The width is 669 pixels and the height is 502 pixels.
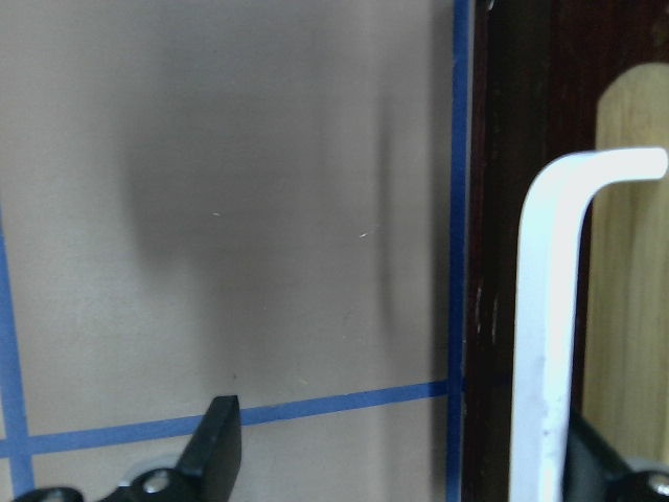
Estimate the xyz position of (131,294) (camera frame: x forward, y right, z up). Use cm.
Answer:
(24.2, -10.3, -2.1)

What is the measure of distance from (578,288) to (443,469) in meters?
0.182

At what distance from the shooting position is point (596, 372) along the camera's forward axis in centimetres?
16.8

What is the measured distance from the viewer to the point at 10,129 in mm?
219

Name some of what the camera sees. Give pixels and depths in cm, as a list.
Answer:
- white handle (549, 314): 13.1 cm
- drawer (631, 261): 15.8 cm

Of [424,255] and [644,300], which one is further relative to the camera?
[424,255]

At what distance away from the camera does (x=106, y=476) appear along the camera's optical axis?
24.9cm

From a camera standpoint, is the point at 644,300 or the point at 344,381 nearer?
the point at 644,300

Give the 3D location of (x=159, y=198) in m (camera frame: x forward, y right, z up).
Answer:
(0.239, -0.088, 0.027)

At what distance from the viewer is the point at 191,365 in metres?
0.255

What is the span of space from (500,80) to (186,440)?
249mm

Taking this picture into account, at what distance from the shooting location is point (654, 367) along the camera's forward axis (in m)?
0.153

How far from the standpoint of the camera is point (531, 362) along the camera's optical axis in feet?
0.439

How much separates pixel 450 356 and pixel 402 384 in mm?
34

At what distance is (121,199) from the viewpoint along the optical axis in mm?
235

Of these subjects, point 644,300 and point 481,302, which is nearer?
point 644,300

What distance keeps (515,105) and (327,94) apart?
3.73 inches

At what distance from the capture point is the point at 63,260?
23.2 centimetres
